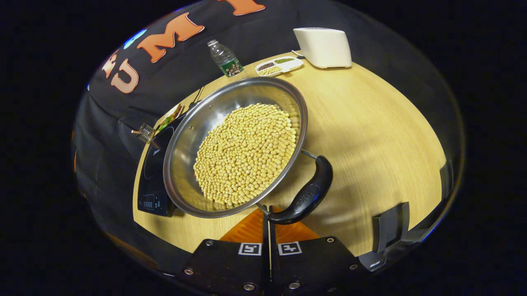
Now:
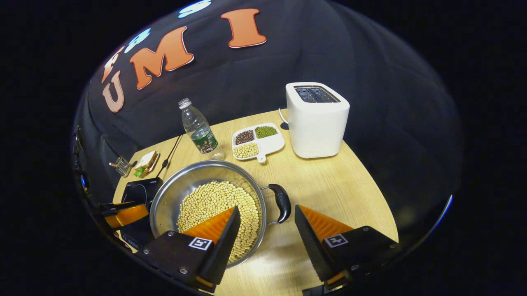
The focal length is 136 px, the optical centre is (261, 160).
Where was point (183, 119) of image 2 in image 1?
[212, 52]
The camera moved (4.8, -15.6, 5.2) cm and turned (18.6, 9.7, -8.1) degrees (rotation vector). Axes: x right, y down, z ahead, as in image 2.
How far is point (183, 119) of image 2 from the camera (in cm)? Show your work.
Match in image 1: (212, 52)
Lens distortion: too large to triangulate
Depth by eye ≈ 26.0 cm
